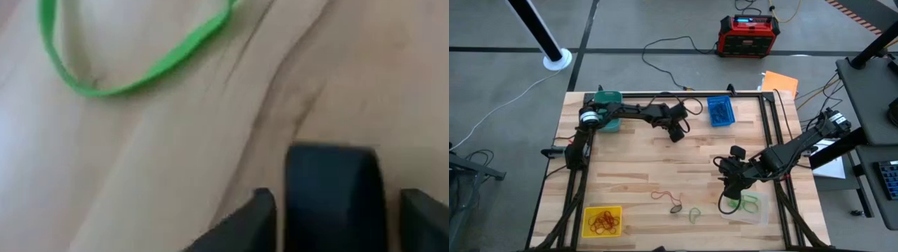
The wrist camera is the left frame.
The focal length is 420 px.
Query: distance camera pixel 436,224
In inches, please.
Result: 3 in
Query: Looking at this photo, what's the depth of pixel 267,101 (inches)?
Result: 4 in
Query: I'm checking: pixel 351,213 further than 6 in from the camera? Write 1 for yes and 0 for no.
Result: 0
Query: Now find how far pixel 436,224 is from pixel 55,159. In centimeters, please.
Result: 11 cm
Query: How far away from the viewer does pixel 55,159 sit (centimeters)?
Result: 13 cm
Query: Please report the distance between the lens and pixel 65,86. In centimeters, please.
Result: 13 cm
